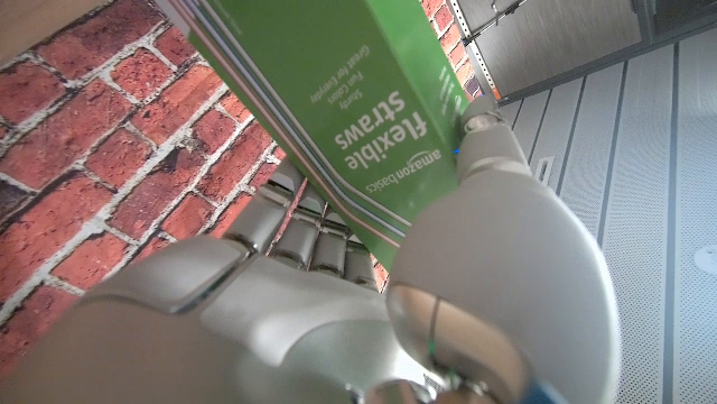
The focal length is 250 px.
pixel <599, 92> observed depth = 160 cm
more distant: pixel <124, 265> or pixel <614, 222> = Pixel <614, 222>
camera range to pixel <614, 21> = 153 cm
far object pixel <636, 162> vs pixel <555, 111> = Pixel <555, 111>
